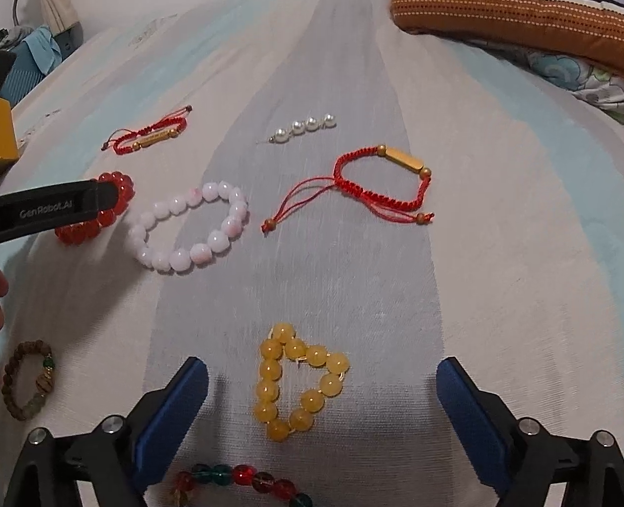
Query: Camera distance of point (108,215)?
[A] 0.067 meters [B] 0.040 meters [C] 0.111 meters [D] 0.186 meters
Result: [D]
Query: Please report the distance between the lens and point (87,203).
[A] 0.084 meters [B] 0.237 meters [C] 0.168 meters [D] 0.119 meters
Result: [D]
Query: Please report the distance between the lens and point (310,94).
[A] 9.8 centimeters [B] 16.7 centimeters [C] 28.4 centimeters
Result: [C]
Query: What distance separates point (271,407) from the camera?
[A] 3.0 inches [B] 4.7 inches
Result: [B]
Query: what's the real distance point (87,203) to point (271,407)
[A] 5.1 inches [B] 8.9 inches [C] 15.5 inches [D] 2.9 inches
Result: [A]
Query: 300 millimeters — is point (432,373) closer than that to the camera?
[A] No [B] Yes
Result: [B]
